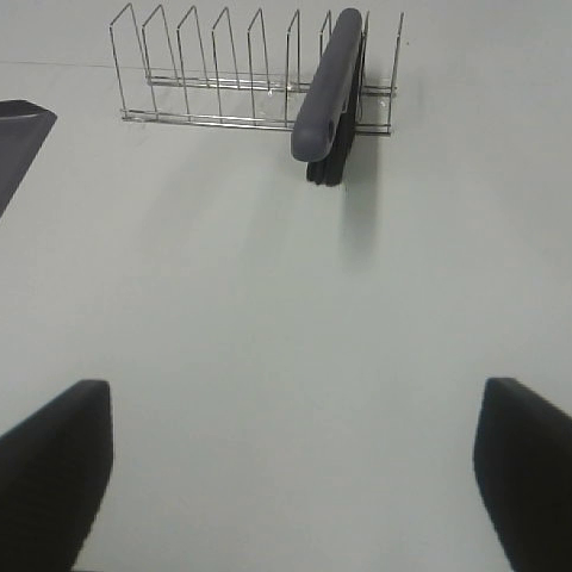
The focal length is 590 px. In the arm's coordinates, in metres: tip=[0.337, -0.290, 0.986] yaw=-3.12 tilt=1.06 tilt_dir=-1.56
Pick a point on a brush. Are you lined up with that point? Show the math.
Brush: pixel (329, 89)
Where the gripper would land if it went straight down: below the image
Error right in the image ≈ 0.038 m
Error up in the image ≈ 0.360 m
Image right, in the arm's axes = (cos(yaw), sin(yaw)) = (cos(-3.12), sin(-3.12)) = (-1.000, -0.022)
Image up, in the arm's axes = (-sin(yaw), cos(yaw)) = (0.022, -1.000)
Move = error right × image right + error up × image up = 0.038 × (-1.000, -0.022) + 0.360 × (0.022, -1.000) = (-0.030, -0.361) m
Goal = tip + move = (0.337, -0.290) + (-0.030, -0.361) = (0.307, -0.651) m
Length of the move = √((-0.030)² + (-0.361)²) = 0.362 m
Lined up (within 0.02 m)? 0.362 ≥ 0.02, so no
